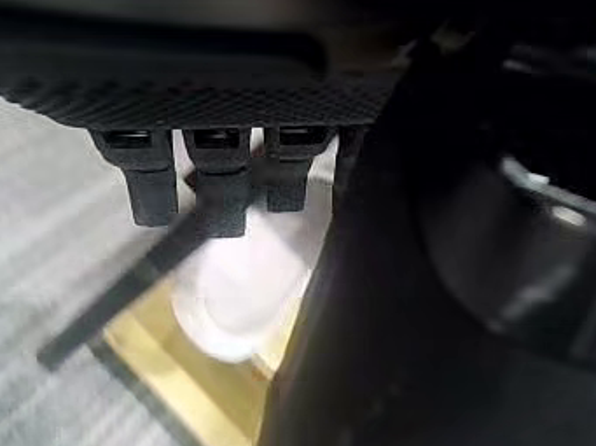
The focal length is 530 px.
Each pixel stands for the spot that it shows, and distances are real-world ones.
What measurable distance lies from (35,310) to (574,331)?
0.68m

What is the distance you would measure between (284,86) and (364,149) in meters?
0.01

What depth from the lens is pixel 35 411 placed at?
0.60 meters

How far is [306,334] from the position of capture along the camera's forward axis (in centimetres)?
8.0

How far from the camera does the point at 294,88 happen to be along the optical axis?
0.249 feet

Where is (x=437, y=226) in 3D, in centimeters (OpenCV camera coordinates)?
(1.5, 0.0, 6.0)

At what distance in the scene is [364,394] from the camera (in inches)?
2.71

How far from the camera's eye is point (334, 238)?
0.242ft

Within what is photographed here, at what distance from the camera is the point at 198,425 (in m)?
0.64

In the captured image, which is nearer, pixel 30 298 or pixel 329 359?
pixel 329 359

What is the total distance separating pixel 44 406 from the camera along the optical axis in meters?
0.61

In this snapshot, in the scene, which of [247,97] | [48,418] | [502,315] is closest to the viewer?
[502,315]

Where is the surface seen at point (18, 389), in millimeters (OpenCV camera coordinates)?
(-314, 185, 599)

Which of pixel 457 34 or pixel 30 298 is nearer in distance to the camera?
pixel 457 34

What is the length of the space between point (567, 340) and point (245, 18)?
4.8 centimetres

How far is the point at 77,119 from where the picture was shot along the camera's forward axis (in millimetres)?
85

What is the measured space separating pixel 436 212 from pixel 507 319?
0.51 inches

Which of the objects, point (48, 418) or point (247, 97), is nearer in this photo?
point (247, 97)

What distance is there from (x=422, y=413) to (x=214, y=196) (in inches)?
4.03

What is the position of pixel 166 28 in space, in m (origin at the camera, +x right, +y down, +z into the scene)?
(-0.015, -0.023, 0.060)

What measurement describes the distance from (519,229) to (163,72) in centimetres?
4.7

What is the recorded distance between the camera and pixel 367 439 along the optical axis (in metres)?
0.07

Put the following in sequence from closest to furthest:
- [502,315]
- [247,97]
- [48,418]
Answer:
[502,315] → [247,97] → [48,418]
